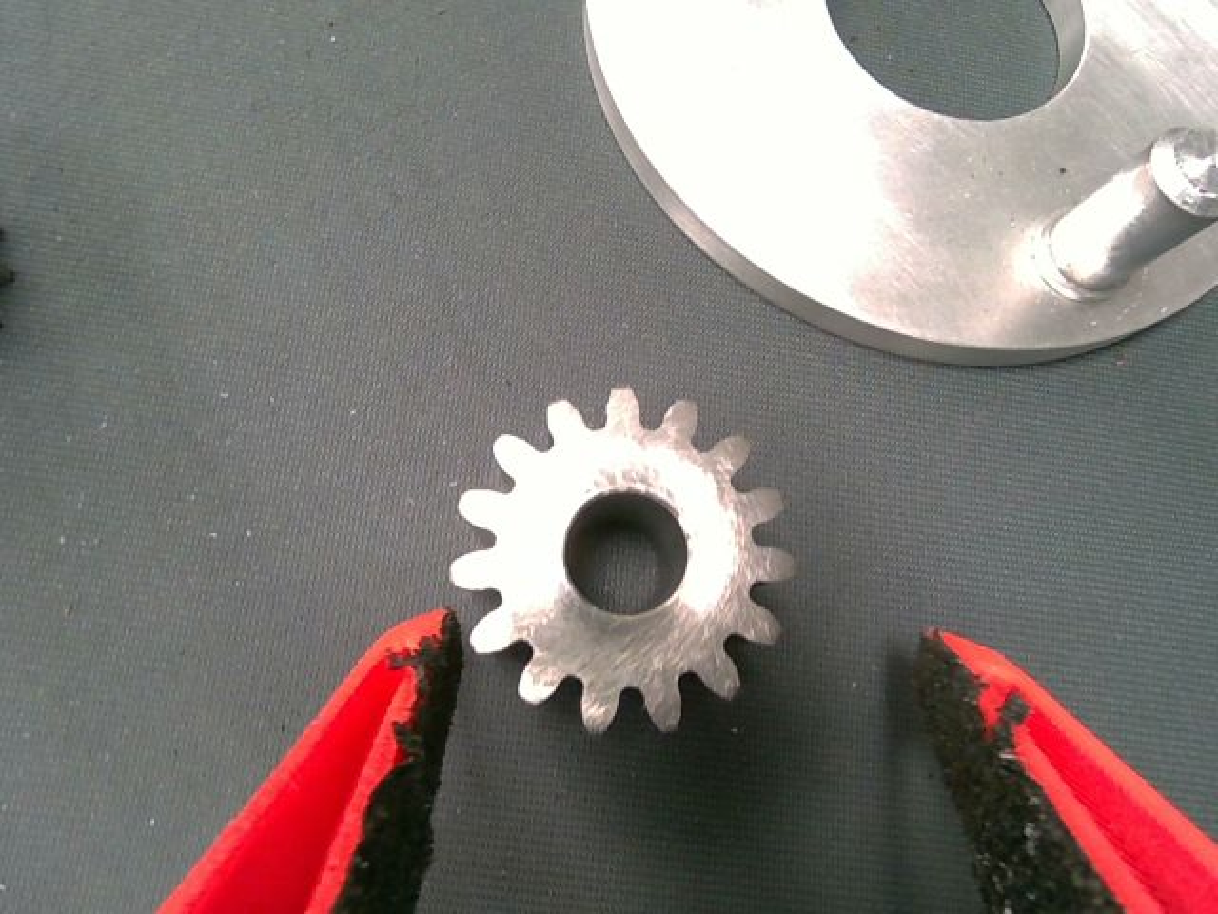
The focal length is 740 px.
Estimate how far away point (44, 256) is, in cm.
11.4
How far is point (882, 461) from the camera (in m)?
0.119
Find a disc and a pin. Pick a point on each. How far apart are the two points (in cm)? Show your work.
Disc: pixel (838, 191), depth ≈ 12.2 cm
Pin: pixel (1125, 218), depth ≈ 10.7 cm
Offset in the image plane ≈ 3.9 cm
Depth offset = 12.2 - 10.7 = 1.5 cm
Total distance = sqrt(offset in the image plane^2 + depth offset^2) = sqrt(3.9^2 + 1.5^2) = 4.2 cm
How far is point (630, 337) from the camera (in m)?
0.120
